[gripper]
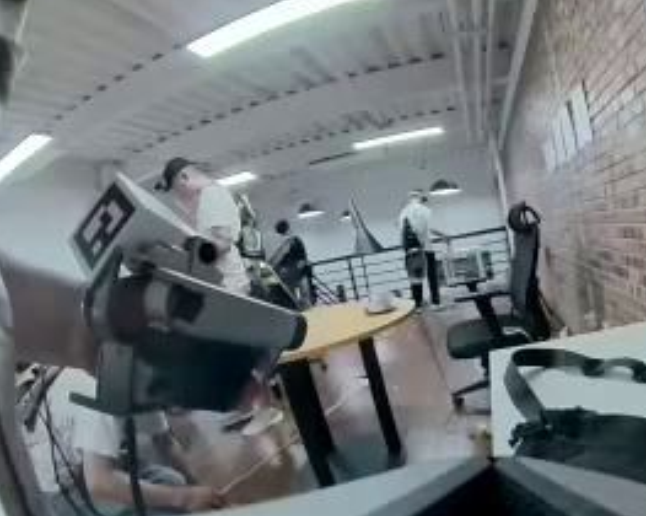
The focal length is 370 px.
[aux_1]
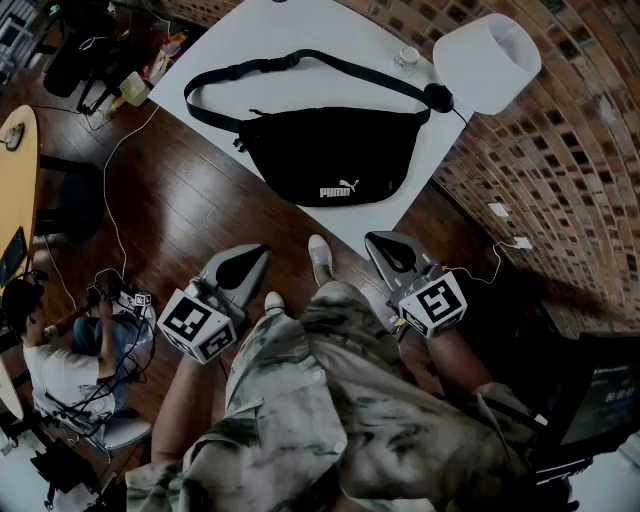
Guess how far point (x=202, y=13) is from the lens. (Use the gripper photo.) Close to 2.89 meters.
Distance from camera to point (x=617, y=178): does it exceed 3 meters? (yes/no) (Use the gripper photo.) No
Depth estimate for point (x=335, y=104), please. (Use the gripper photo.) Approximately 4.71 meters.
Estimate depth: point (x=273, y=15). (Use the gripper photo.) 2.06 meters, roughly.
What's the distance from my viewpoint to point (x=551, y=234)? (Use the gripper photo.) 2.80 meters.
